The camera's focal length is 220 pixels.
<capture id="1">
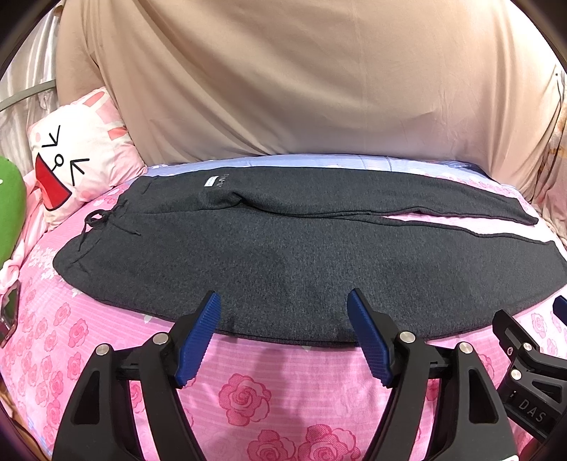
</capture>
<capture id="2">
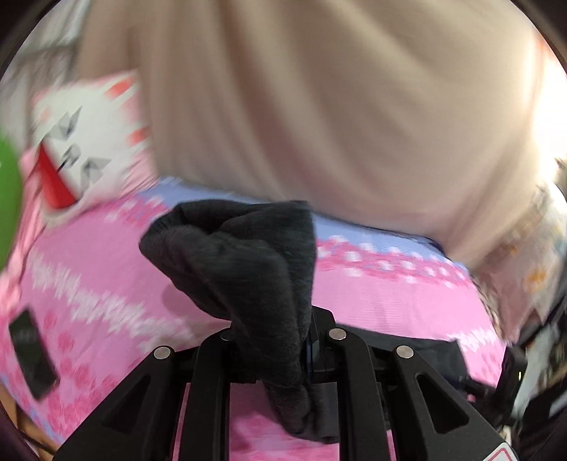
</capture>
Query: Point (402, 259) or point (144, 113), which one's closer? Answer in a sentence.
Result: Point (144, 113) is nearer.
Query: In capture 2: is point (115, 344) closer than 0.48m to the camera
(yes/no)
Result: yes
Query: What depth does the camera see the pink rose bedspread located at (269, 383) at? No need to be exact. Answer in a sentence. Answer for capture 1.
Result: The camera is 0.13m from the pink rose bedspread located at (269, 383).
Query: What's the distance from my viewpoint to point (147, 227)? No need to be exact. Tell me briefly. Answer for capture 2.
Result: About 0.41m from the camera.
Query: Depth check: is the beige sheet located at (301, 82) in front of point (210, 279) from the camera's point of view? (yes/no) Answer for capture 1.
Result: no
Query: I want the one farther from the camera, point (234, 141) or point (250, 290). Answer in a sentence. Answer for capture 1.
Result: Point (234, 141) is the farther one.
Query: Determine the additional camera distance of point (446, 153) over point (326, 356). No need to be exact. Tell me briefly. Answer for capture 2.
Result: Close to 0.32m.
